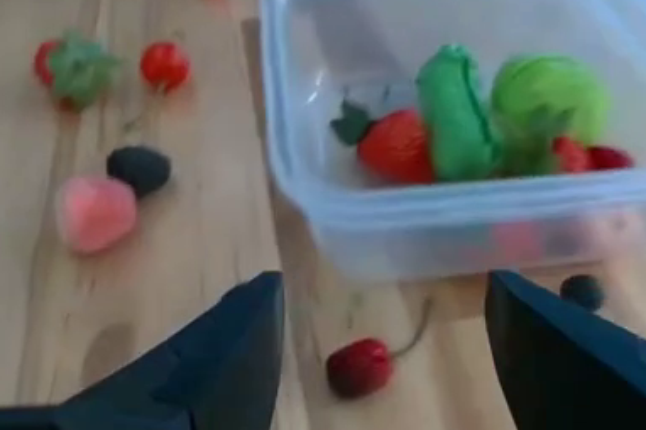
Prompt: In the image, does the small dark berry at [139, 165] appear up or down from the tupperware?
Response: Down

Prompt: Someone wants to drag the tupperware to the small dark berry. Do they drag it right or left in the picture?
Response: Left

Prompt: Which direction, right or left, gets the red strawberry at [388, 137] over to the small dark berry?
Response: Left

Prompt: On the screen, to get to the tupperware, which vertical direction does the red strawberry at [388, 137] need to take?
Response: Up

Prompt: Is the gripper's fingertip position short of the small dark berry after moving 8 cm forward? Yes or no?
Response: Yes

